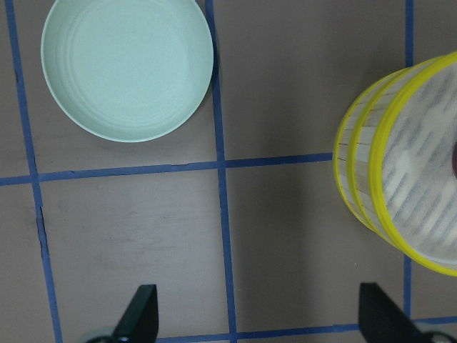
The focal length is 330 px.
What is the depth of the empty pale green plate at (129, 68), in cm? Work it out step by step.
Real span ≈ 19.8 cm
Edges: (43, 71), (212, 71)
Span in the image = 212 − 43 = 169 px
Depth = focal length × real span / span in the image = 330 × 19.8 / 169 = 38.7 cm
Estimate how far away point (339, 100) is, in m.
0.42
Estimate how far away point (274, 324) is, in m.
0.46
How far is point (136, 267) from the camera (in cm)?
44.4
